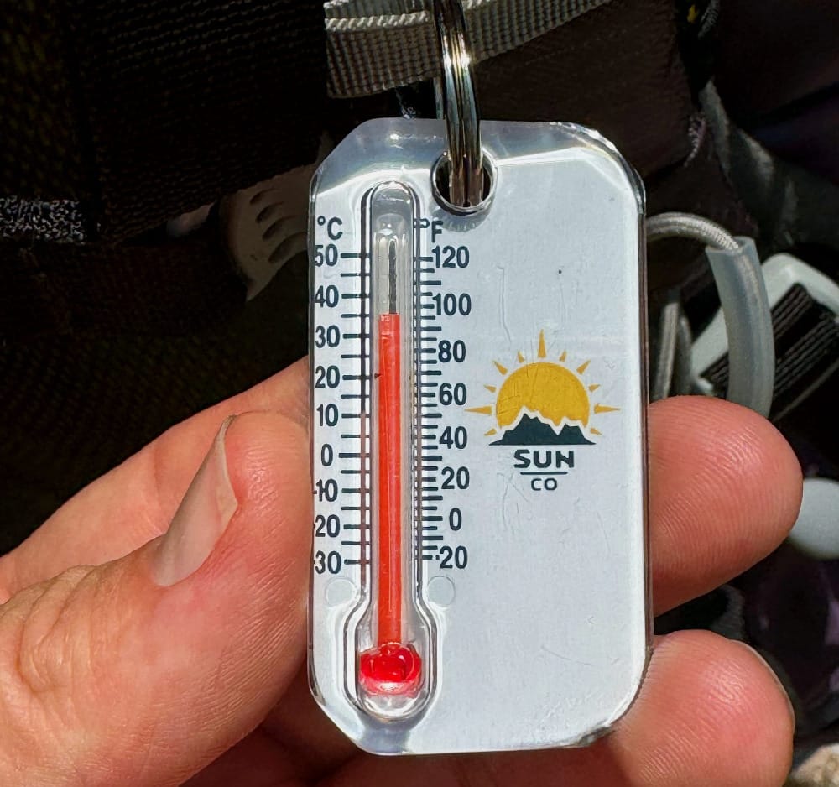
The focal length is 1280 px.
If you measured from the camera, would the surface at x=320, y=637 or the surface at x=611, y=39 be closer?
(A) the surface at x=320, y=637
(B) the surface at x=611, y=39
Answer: A
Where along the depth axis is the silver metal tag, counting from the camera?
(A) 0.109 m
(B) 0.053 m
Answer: A
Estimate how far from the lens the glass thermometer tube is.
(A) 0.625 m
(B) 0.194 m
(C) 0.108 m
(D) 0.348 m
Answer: C
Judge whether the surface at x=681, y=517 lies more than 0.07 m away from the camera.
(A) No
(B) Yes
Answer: B
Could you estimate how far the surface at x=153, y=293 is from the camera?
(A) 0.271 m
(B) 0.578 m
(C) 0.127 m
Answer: C
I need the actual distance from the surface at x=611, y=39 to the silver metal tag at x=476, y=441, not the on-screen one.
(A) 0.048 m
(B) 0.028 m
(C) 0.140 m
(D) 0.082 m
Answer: A
